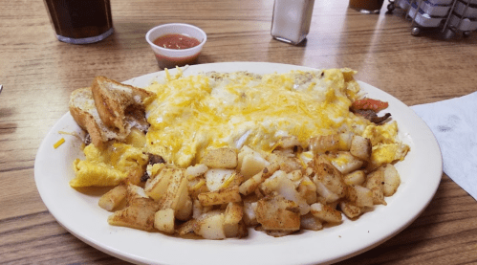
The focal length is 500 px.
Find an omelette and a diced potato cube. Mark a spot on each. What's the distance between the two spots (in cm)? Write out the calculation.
Omelette: pixel (239, 120), depth ≈ 40.8 cm
Diced potato cube: pixel (136, 214), depth ≈ 33.5 cm
Gap in the image plane ≈ 9.4 cm
Depth gap = 40.8 - 33.5 = 7.3 cm
Distance = √(gap in the image plane² + depth gap²) = √(9.4² + 7.3²) = 11.9 cm
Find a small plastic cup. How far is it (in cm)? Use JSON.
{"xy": [175, 54], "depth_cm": 52.7}
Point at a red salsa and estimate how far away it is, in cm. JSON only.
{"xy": [176, 41], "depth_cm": 55.3}
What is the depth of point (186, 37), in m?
0.560
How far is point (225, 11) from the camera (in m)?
0.702
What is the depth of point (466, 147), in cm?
44.7
